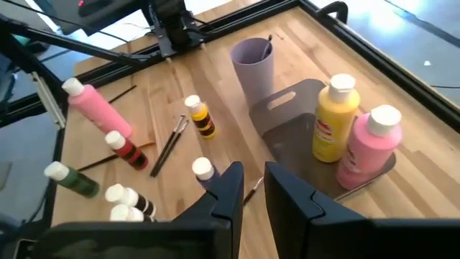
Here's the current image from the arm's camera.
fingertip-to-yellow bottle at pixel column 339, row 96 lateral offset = 11.3 cm right
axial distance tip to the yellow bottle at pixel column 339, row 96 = 17.4 cm
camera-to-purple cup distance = 38.0 cm
